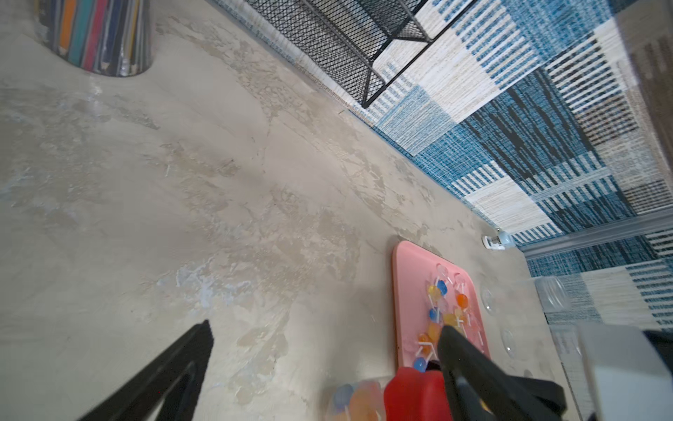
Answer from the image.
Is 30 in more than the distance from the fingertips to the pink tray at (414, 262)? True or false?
true

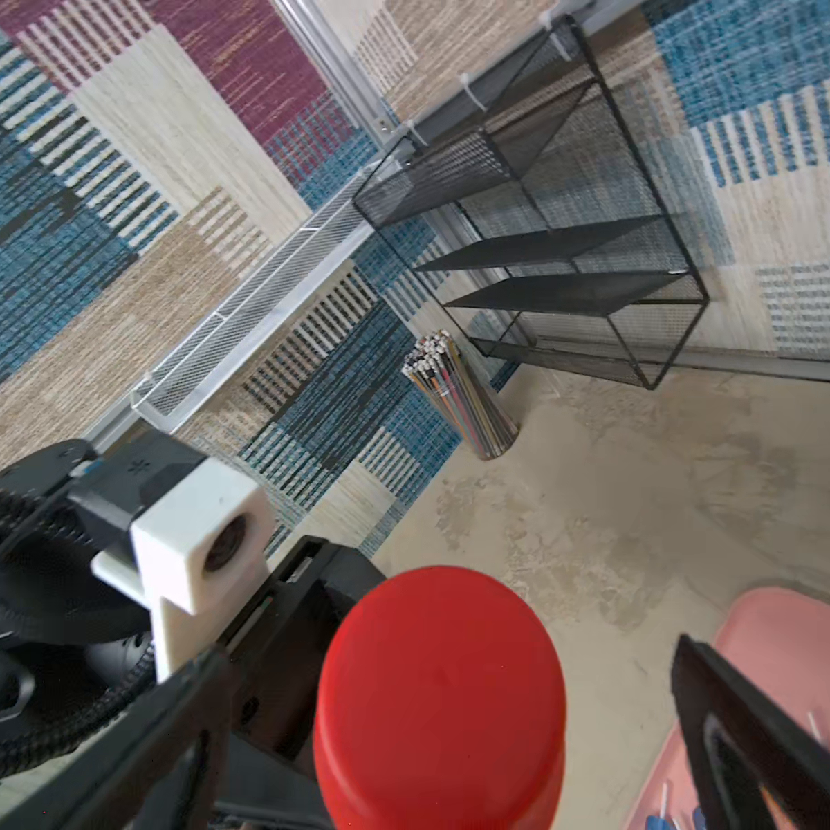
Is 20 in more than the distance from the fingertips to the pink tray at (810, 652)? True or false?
true

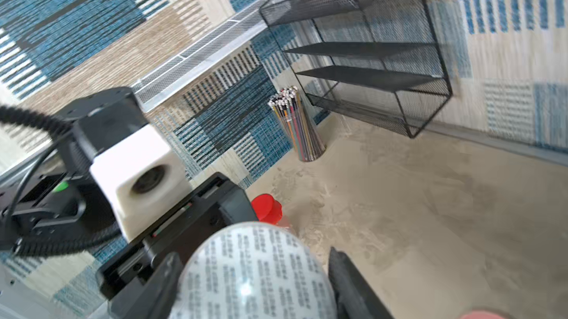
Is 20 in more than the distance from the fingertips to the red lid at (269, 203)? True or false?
true

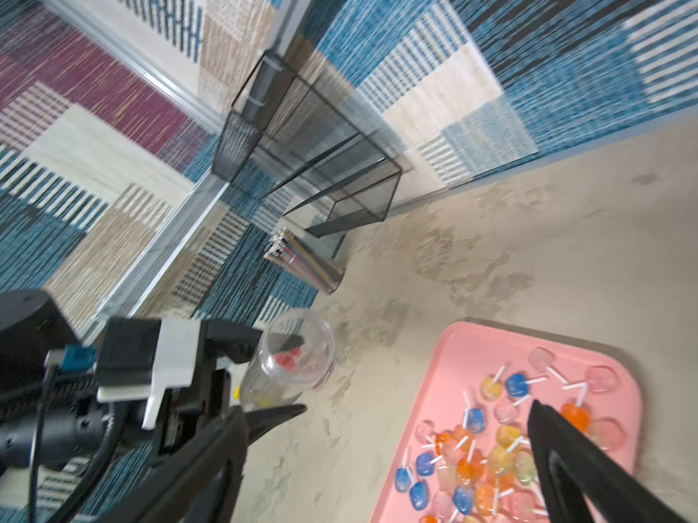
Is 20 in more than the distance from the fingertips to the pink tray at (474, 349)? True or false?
true

